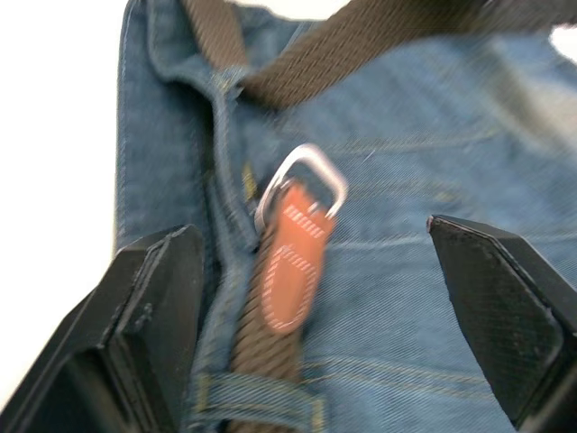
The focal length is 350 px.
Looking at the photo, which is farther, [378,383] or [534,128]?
[534,128]

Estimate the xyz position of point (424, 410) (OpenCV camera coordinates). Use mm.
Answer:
(56, 79, 144)

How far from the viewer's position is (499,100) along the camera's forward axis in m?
0.320

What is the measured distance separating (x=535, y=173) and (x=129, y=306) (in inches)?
11.82

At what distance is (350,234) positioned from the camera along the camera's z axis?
7.23 inches

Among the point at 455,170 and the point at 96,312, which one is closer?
the point at 96,312

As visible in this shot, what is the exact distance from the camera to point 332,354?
145mm

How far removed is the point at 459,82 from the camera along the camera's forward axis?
1.050 ft

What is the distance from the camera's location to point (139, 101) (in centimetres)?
17.0

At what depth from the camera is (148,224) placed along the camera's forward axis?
141mm

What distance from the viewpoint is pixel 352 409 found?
0.135 m

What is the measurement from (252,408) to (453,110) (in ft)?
0.897

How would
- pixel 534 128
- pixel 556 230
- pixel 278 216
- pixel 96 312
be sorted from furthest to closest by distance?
pixel 534 128
pixel 556 230
pixel 278 216
pixel 96 312

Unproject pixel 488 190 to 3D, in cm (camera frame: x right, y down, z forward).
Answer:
(13.7, -1.7, 24.1)

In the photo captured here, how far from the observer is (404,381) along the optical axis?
149 millimetres

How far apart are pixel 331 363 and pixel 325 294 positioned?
3.0 centimetres

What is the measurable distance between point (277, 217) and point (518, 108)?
29.8cm

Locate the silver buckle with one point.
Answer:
[302,180]
